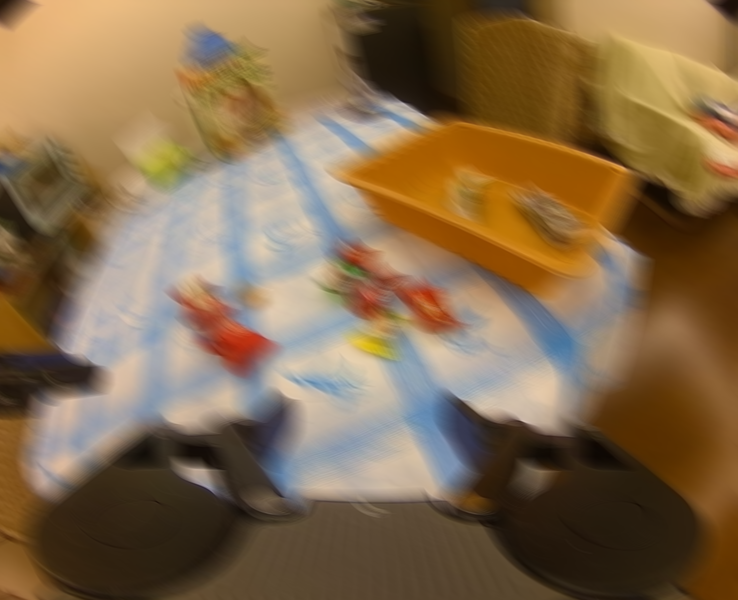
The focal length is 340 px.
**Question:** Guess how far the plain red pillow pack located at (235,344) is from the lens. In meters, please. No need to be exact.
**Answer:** About 0.28 m

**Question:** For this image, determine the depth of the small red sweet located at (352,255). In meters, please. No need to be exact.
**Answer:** About 0.33 m

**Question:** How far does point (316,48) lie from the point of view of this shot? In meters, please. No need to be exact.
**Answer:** About 1.09 m

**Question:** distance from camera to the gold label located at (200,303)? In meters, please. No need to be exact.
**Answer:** About 0.33 m

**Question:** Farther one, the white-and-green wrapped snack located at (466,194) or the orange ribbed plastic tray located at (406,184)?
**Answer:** The orange ribbed plastic tray

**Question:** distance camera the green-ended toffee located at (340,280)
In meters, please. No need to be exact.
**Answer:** About 0.32 m

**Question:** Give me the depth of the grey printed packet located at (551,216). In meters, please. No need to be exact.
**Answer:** About 0.30 m

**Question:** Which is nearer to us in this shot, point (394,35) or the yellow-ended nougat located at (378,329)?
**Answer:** The yellow-ended nougat located at (378,329)

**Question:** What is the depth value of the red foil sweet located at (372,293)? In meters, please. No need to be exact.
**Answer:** About 0.29 m

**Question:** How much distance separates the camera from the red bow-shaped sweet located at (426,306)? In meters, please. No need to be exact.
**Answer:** About 0.27 m

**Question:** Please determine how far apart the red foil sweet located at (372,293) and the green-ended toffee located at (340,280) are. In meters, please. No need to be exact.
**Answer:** About 0.04 m

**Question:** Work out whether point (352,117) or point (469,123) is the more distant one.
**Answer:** Point (352,117)

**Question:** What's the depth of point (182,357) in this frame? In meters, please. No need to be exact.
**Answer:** About 0.32 m

